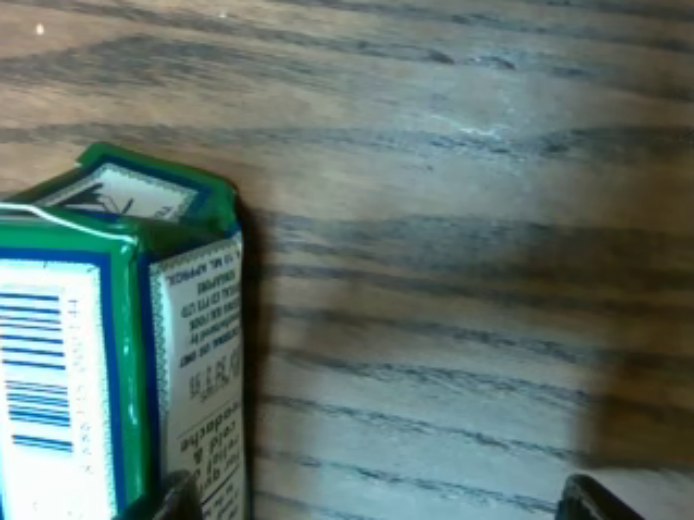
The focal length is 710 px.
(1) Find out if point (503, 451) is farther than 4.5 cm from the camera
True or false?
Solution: true
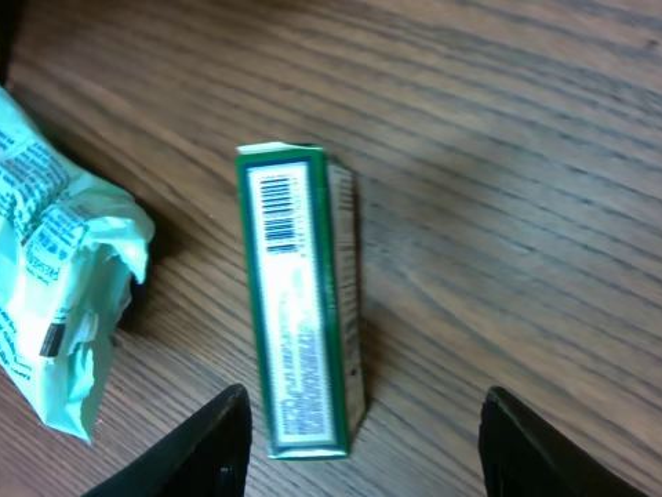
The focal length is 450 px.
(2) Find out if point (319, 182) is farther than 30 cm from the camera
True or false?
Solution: false
